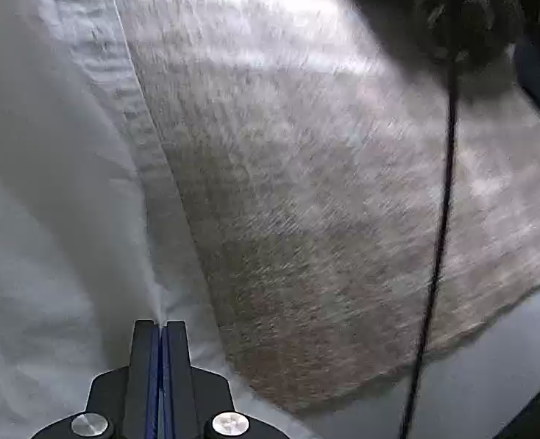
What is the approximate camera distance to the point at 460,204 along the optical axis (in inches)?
8.61

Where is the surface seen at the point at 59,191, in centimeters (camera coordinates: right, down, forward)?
(-6.3, -0.8, 12.5)

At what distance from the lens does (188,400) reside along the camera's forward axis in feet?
0.28

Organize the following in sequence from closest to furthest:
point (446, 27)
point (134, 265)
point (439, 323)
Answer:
point (134, 265) → point (439, 323) → point (446, 27)

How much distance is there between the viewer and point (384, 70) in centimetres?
21.9

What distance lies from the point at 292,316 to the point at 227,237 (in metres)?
0.04

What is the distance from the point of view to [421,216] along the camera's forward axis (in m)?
0.20

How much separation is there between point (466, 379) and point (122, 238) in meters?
0.16

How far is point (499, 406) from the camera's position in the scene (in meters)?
0.20

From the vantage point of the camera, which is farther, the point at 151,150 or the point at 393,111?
the point at 393,111

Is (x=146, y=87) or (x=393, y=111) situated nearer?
(x=146, y=87)

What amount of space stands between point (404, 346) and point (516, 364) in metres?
0.09

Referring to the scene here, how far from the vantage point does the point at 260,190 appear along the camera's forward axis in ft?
0.54

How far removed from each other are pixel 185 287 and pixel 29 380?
2.20 inches

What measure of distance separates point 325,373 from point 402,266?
58 millimetres

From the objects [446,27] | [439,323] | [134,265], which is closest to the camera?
[134,265]

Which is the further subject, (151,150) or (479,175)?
(479,175)

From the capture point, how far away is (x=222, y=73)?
0.17 metres

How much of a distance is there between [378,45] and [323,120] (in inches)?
2.80

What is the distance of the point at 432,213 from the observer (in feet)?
0.67

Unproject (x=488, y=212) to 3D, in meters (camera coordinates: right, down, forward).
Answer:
(0.122, -0.003, 0.230)

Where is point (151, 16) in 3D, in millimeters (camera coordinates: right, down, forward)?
(-44, -81, 164)

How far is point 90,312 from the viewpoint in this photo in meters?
0.12
